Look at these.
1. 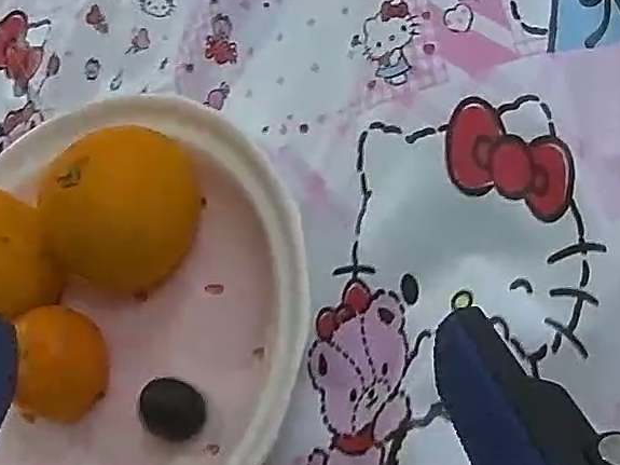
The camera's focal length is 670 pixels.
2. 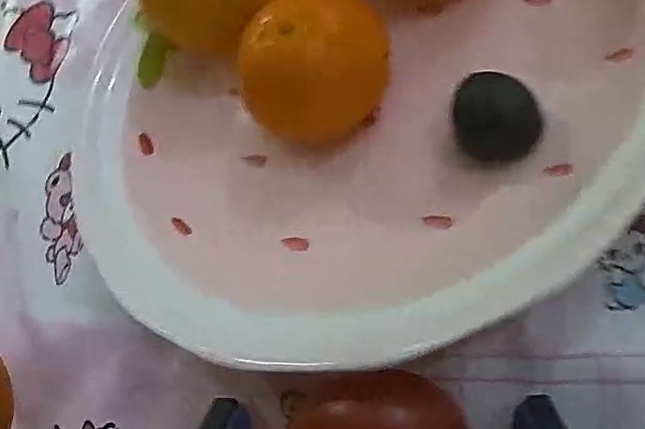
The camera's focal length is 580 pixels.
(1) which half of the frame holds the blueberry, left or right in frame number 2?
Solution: right
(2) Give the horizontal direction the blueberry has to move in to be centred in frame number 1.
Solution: right
